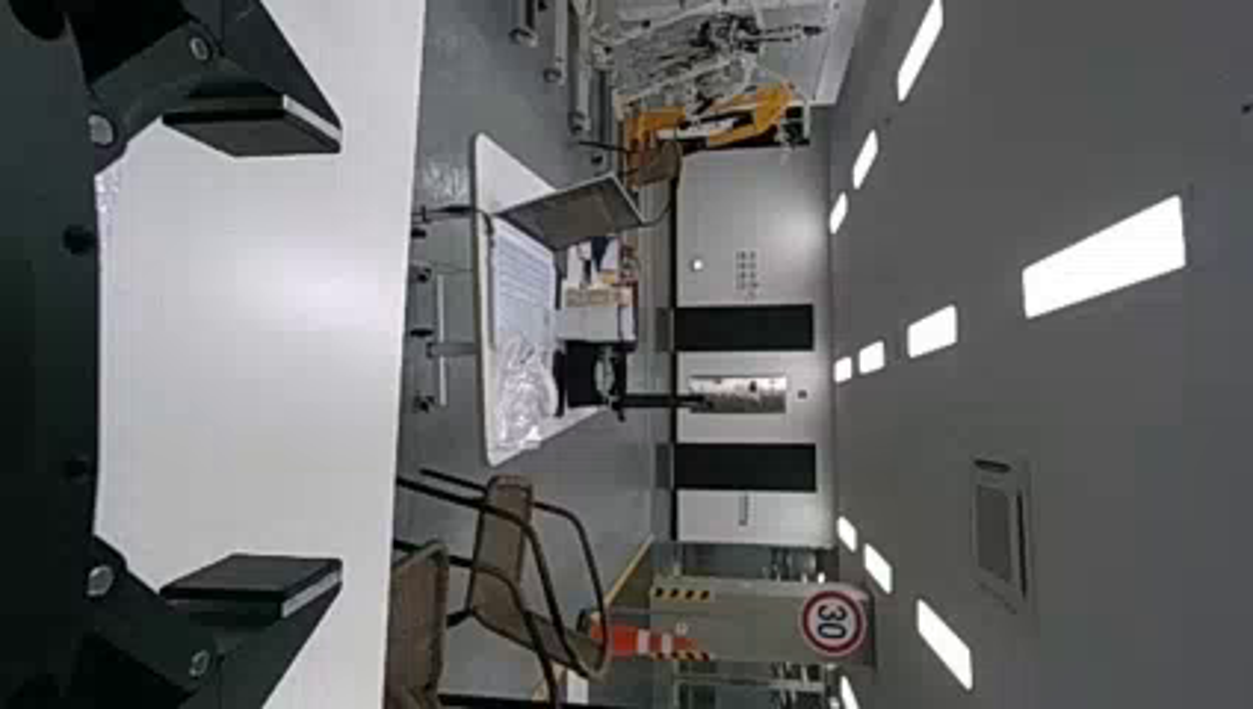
> If this photo were rotated 180 degrees, which would then sit nearer the top edge, the round red-rimmed sign or the laptop?
The round red-rimmed sign
> Placing a thin print of this photo face up on a lightbox and looking down, which side would the round red-rimmed sign appear on: left or right?
Right
> To shrink the gap between the laptop and the round red-rimmed sign, which way in the picture should the laptop be slid, left or right?
Right
> For a time-of-flight sensor at the lens, would the laptop or the round red-rimmed sign return its echo later? Answer the laptop or the round red-rimmed sign.
The round red-rimmed sign
> Under the convention that brightness falls off with distance from the lens in a depth image, which object shows up more brightly, the round red-rimmed sign or the laptop?
The laptop
